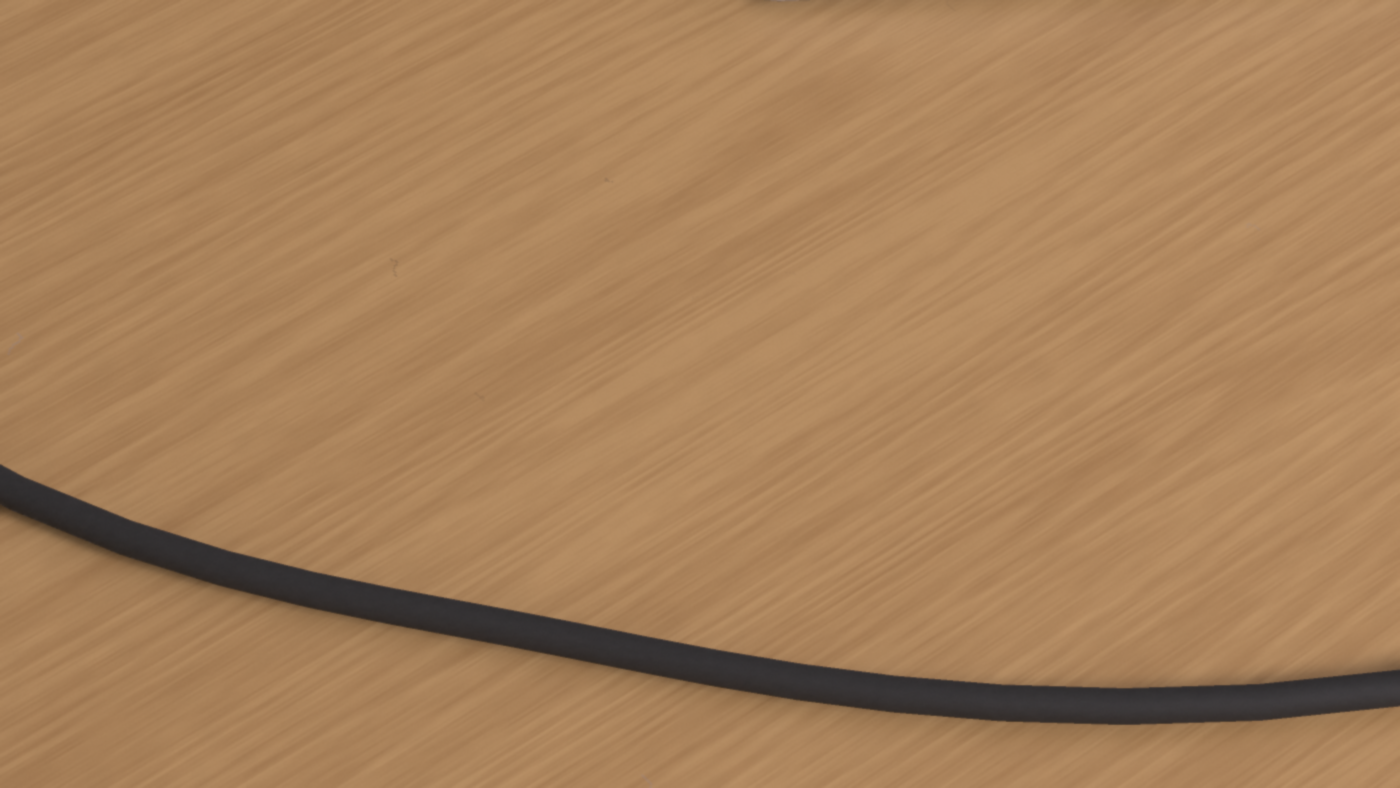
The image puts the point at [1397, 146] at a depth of sixty-one centimetres.
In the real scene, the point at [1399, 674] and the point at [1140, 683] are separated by three centimetres, point to point.
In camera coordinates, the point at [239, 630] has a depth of fifty-four centimetres.
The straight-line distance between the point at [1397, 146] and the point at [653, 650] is fifteen centimetres.
